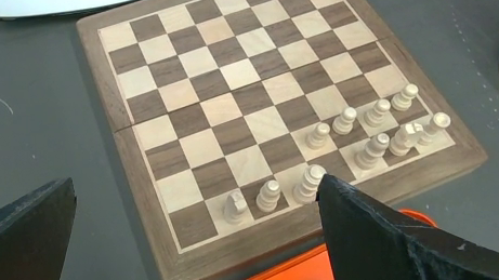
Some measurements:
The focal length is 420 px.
- If someone crossed the pale pawn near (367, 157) over to the gripper's opposite side, would it move right or left as seen by the camera?
- left
- Suppose the image is mirrored across its horizontal midline. Is the pale pawn then left or right of centre?
- right
